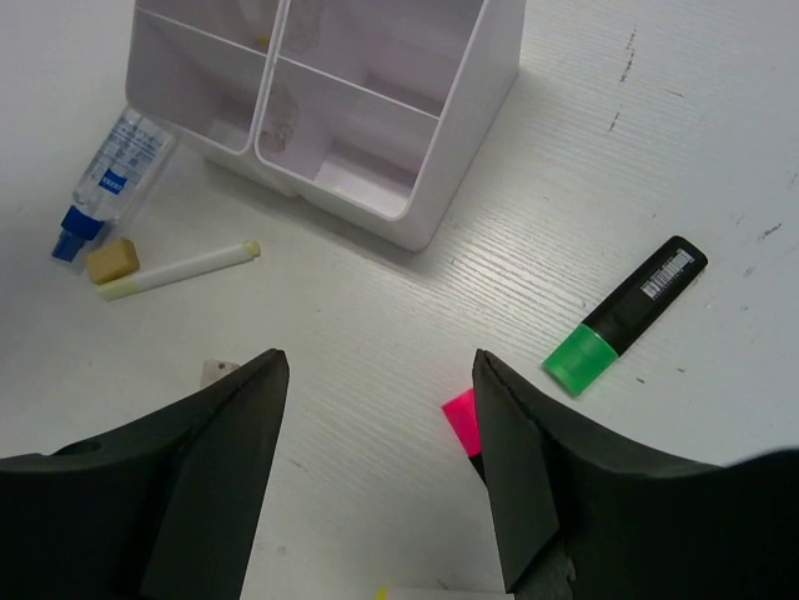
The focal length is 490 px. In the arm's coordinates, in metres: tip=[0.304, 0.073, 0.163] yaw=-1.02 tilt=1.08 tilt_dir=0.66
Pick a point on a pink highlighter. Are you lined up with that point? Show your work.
Pink highlighter: pixel (463, 421)
Spot straight below the gripper: (439, 380)
Offset right in the picture ≈ 0.014 m
Offset up in the picture ≈ -0.024 m
Picture right, in the arm's axes = (cos(yaw), sin(yaw)) = (cos(-1.02), sin(-1.02)) = (0.523, -0.852)
Picture up, in the arm's axes = (-sin(yaw), cos(yaw)) = (0.852, 0.523)
Move = offset right · picture right + offset up · picture up = 0.014 · (0.523, -0.852) + (-0.024) · (0.852, 0.523) = (-0.013, -0.024) m
Goal = tip + move = (0.304, 0.073) + (-0.013, -0.024) = (0.291, 0.049) m
Distance to move = √((-0.013)² + (-0.024)²) = 0.027 m
Lined up (within 0.02 m)? 0.027 ≥ 0.02, so no
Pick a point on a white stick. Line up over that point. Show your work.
White stick: pixel (175, 270)
Spot straight below the gripper: (439, 380)
Offset right in the picture ≈ -0.184 m
Offset up in the picture ≈ 0.074 m
Picture right, in the arm's axes = (cos(yaw), sin(yaw)) = (cos(-1.02), sin(-1.02)) = (0.523, -0.852)
Picture up, in the arm's axes = (-sin(yaw), cos(yaw)) = (0.852, 0.523)
Move = offset right · picture right + offset up · picture up = -0.184 · (0.523, -0.852) + 0.074 · (0.852, 0.523) = (-0.033, 0.195) m
Goal = tip + move = (0.304, 0.073) + (-0.033, 0.195) = (0.271, 0.268) m
Distance to move = √((-0.033)² + 0.195²) = 0.198 m
Already lined up (within 0.02 m)? 0.198 ≥ 0.02, so no
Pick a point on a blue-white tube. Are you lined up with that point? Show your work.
Blue-white tube: pixel (112, 183)
Spot straight below the gripper: (439, 380)
Offset right in the picture ≈ -0.223 m
Offset up in the picture ≈ 0.134 m
Picture right, in the arm's axes = (cos(yaw), sin(yaw)) = (cos(-1.02), sin(-1.02)) = (0.523, -0.852)
Picture up, in the arm's axes = (-sin(yaw), cos(yaw)) = (0.852, 0.523)
Move = offset right · picture right + offset up · picture up = -0.223 · (0.523, -0.852) + 0.134 · (0.852, 0.523) = (-0.002, 0.260) m
Goal = tip + move = (0.304, 0.073) + (-0.002, 0.260) = (0.302, 0.333) m
Distance to move = √((-0.002)² + 0.260²) = 0.260 m
Lined up (within 0.02 m)? 0.260 ≥ 0.02, so no
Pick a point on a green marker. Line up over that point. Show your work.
Green marker: pixel (626, 313)
Spot straight below the gripper: (439, 380)
Offset right in the picture ≈ 0.104 m
Offset up in the picture ≈ 0.034 m
Picture right, in the arm's axes = (cos(yaw), sin(yaw)) = (cos(-1.02), sin(-1.02)) = (0.523, -0.852)
Picture up, in the arm's axes = (-sin(yaw), cos(yaw)) = (0.852, 0.523)
Move = offset right · picture right + offset up · picture up = 0.104 · (0.523, -0.852) + 0.034 · (0.852, 0.523) = (0.083, -0.071) m
Goal = tip + move = (0.304, 0.073) + (0.083, -0.071) = (0.387, 0.002) m
Distance to move = √(0.083² + (-0.071)²) = 0.109 m
Already lined up (within 0.02 m)? 0.109 ≥ 0.02, so no
